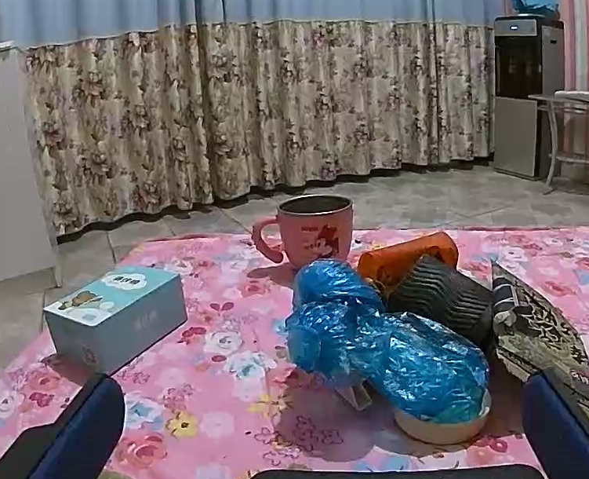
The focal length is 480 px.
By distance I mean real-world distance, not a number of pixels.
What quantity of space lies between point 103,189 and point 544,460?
2422 millimetres

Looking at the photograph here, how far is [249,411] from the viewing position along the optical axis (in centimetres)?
30.6

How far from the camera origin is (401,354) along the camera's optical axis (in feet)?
0.905

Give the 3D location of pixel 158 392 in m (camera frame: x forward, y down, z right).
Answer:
(0.331, 0.110, -0.099)

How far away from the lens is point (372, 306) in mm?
299

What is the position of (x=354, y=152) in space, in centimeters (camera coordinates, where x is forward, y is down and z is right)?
(281.7, -51.1, 35.3)

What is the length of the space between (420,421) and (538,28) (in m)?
2.921

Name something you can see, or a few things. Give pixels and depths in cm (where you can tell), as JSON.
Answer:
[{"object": "crumpled blue bag", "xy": [383, 346], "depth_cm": 27.5}, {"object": "orange wrapper", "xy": [410, 253]}, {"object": "light-blue tissue box", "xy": [115, 314], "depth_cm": 35.5}, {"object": "ribbed black cup", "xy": [440, 295], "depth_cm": 31.8}, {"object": "pink mug", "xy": [314, 229], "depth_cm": 47.9}]

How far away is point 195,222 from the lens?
2.331m

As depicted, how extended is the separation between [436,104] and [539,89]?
0.663m

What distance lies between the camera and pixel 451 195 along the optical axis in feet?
8.099

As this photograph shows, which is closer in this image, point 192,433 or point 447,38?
point 192,433

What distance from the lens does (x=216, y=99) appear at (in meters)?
2.344

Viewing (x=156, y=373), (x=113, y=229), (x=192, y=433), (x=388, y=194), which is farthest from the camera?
(x=388, y=194)

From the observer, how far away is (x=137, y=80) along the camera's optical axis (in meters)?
2.169

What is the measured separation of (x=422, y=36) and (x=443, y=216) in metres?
1.262

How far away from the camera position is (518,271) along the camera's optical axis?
18.57 inches

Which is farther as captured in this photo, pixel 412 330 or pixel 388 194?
pixel 388 194
